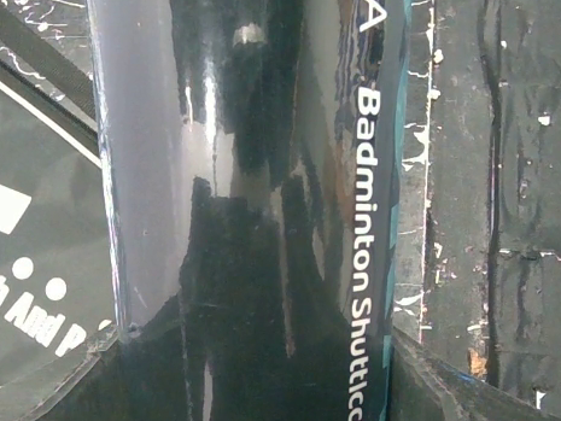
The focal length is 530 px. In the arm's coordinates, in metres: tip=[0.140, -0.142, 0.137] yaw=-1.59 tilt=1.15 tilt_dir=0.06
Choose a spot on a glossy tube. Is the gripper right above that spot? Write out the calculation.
Glossy tube: at (251, 64)
Where the gripper would land: (257, 333)
Error right in the picture ≈ 0.013 m
Error up in the picture ≈ 0.033 m
Picture right, in the arm's axes = (cos(yaw), sin(yaw)) = (cos(-1.59), sin(-1.59)) = (-0.019, -1.000)
Picture up, in the arm's axes = (-sin(yaw), cos(yaw)) = (1.000, -0.019)
Move = error right · picture right + error up · picture up = 0.013 · (-0.019, -1.000) + 0.033 · (1.000, -0.019) = (0.033, -0.014) m
Goal = tip + move = (0.140, -0.142) + (0.033, -0.014) = (0.173, -0.156) m
Length of the move = √(0.033² + (-0.014)²) = 0.036 m
Lined up (within 0.02 m)? 0.036 ≥ 0.02, so no
